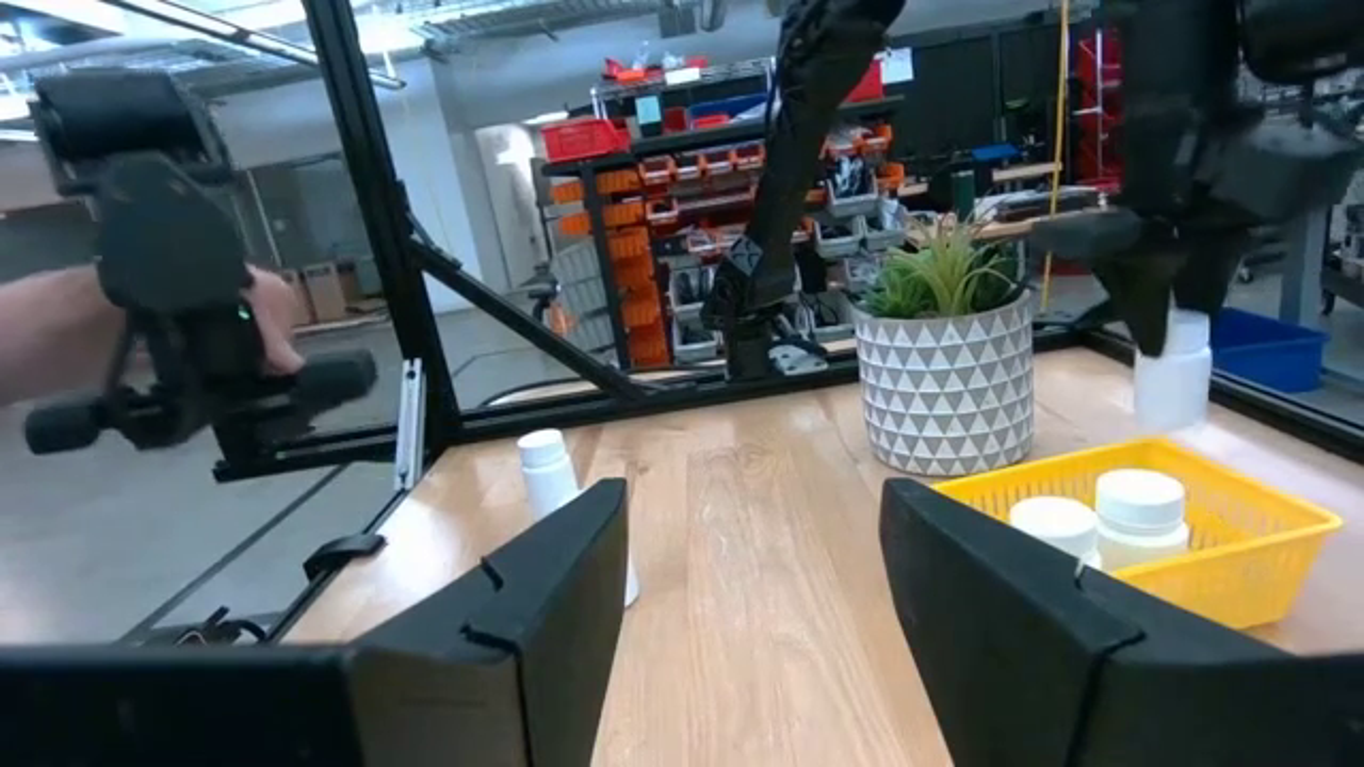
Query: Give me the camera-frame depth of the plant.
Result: 501 millimetres
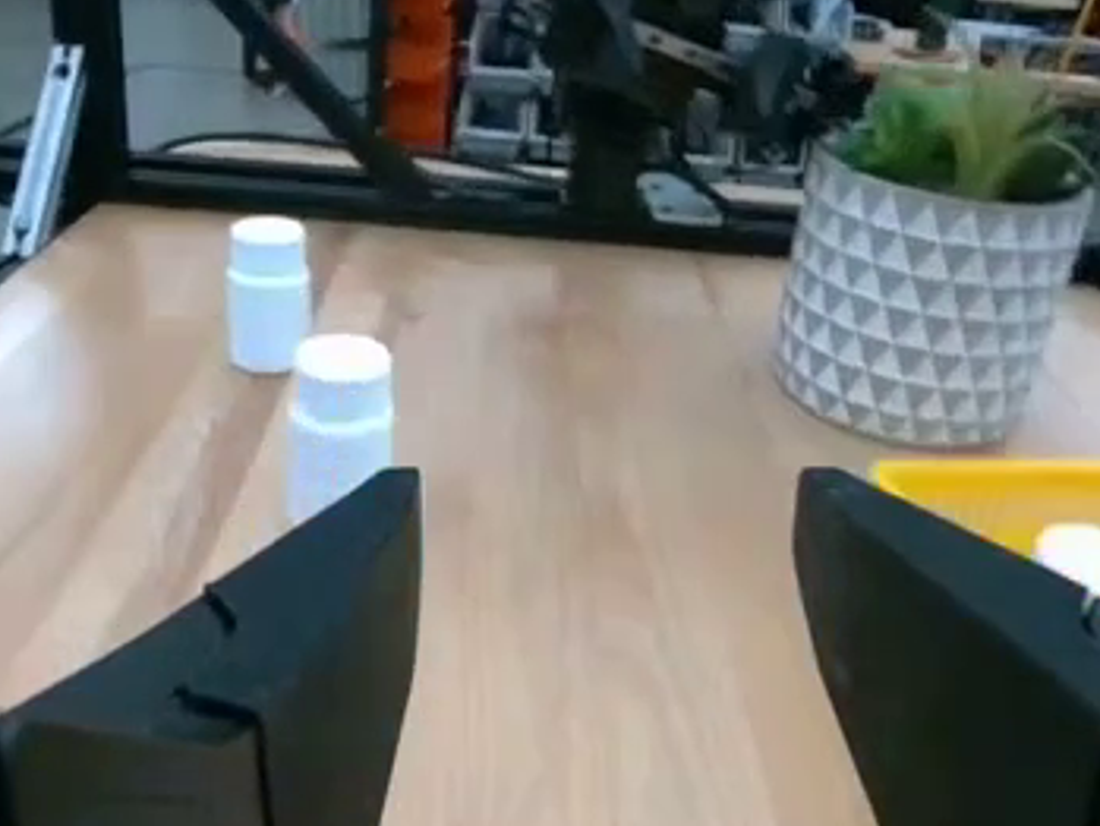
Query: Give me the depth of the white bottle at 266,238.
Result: 489 millimetres
